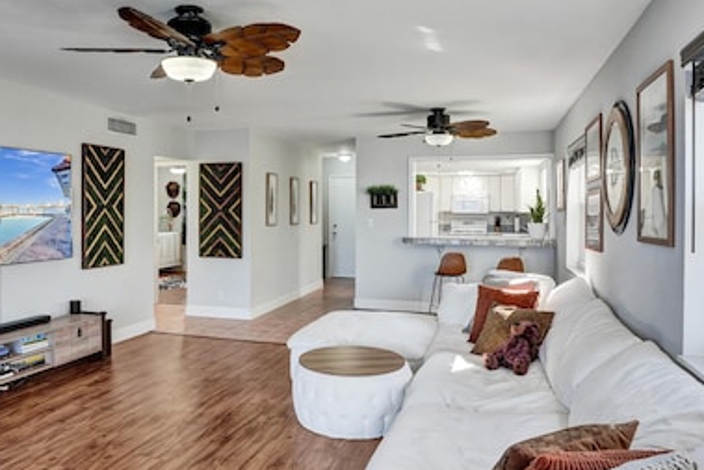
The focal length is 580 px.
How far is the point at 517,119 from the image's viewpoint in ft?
22.1

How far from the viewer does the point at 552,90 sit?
16.7ft

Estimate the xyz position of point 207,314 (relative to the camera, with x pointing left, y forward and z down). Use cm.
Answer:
(188, 732, 102)

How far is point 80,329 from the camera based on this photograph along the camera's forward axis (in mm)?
4879

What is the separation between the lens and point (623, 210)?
11.2 feet

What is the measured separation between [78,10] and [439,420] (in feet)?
8.75

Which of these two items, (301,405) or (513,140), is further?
(513,140)

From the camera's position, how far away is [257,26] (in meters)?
2.50

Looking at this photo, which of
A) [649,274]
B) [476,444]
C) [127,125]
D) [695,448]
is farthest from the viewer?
[127,125]

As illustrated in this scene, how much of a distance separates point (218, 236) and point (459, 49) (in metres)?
4.34

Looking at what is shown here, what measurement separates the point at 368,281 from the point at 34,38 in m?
5.67

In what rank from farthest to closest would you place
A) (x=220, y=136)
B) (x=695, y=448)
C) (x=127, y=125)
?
(x=220, y=136), (x=127, y=125), (x=695, y=448)

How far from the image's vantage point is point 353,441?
3439 mm

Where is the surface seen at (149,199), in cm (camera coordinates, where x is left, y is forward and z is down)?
(229, 630, -40)

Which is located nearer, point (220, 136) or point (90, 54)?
point (90, 54)

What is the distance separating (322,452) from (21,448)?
1.74 m

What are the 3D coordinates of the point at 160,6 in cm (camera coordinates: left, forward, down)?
(97, 281, -116)

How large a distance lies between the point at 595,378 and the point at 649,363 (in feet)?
0.81

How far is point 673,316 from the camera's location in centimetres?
259

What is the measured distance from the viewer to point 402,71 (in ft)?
14.2

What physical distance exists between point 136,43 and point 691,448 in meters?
3.37

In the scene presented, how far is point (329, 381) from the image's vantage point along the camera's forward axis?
135 inches

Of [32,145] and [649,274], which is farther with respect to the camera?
[32,145]
